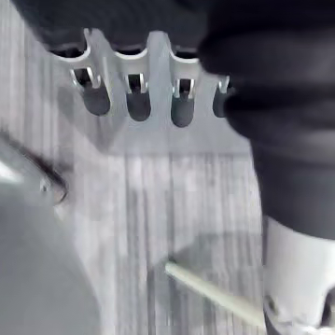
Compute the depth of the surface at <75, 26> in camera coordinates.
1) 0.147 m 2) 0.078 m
2
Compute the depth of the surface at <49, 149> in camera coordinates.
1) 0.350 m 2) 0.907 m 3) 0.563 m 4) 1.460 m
3
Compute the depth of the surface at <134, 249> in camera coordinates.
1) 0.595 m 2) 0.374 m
1
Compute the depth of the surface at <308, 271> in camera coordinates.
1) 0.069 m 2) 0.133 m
1
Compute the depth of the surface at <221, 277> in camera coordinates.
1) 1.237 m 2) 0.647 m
2
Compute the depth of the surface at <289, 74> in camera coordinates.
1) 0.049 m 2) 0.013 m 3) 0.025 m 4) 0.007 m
1
